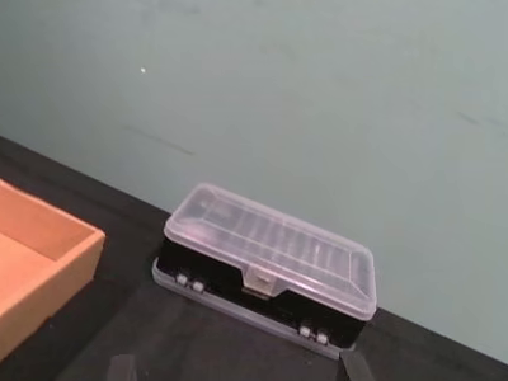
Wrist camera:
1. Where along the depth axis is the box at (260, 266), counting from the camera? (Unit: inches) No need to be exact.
The camera sees the box at (260, 266) at a depth of 14 inches.
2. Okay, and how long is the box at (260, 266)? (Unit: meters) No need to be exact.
In real life, the box at (260, 266) is about 0.15 meters long.
